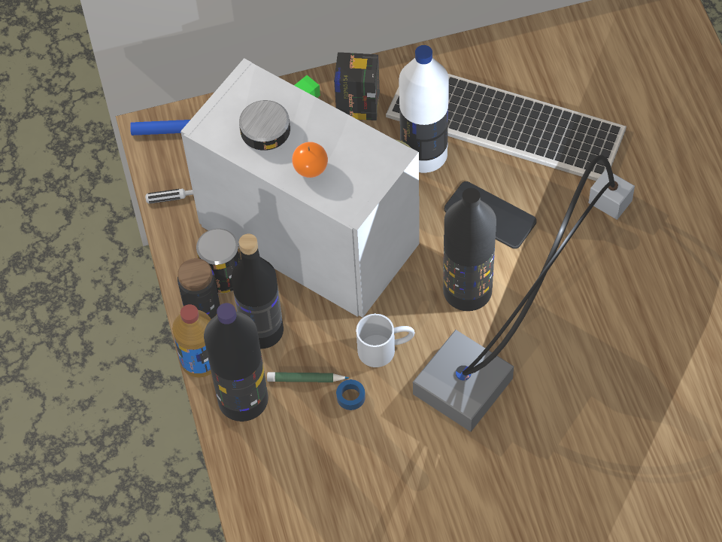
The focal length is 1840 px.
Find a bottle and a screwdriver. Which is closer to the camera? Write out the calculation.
Bottle: pixel (258, 292), depth ≈ 309.1 cm
Screwdriver: pixel (167, 196), depth ≈ 340.4 cm
Depths: 309.1 < 340.4
Closer: bottle
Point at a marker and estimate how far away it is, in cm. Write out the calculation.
Pixel: (304, 377)
Opposite edges: (267, 376), (348, 377)
Span in the image = √((348 − 267)² + (377 − 376)²) = 81 px
Physical span ≈ 14.1 cm
Distance = focal length × physical span ÷ span in the image = 1840 × 14.1 ÷ 81 = 320.3 cm
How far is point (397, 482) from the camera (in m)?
3.116
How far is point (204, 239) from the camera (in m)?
3.245
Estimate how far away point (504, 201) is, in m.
3.386
